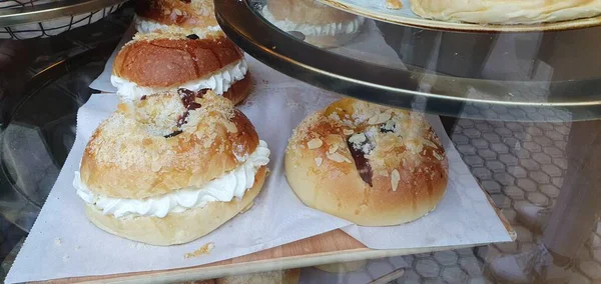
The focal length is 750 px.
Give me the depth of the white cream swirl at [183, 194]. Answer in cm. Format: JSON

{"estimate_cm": 47.9}

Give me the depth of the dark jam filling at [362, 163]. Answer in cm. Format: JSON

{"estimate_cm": 49.0}

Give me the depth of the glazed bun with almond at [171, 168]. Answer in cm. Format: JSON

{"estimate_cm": 47.0}

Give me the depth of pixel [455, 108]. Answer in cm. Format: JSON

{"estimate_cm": 36.9}

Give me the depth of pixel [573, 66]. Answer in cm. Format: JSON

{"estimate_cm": 38.7}

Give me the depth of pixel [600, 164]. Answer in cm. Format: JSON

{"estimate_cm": 48.2}

